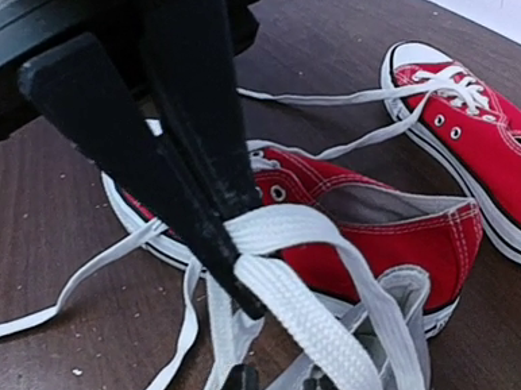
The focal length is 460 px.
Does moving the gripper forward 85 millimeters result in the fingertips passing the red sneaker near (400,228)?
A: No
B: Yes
A: No
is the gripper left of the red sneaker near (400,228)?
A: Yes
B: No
A: Yes
